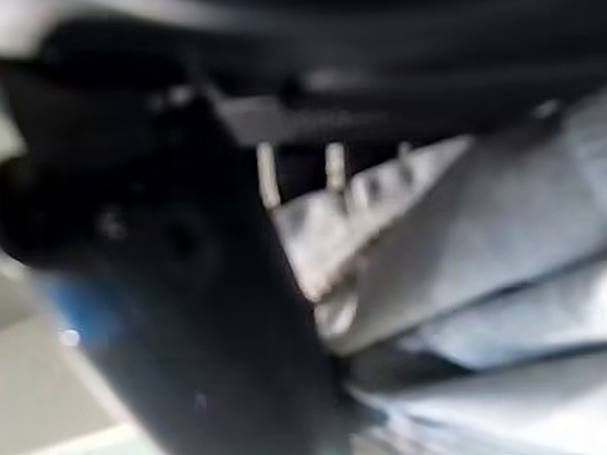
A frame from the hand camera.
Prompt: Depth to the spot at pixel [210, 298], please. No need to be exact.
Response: 7 cm

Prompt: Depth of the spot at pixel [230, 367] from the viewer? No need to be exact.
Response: 7 cm

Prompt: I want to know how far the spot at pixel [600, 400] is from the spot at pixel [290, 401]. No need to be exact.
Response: 5 cm

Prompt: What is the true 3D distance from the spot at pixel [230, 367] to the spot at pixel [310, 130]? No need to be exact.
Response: 4 cm

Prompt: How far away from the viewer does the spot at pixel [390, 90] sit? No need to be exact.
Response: 7 cm

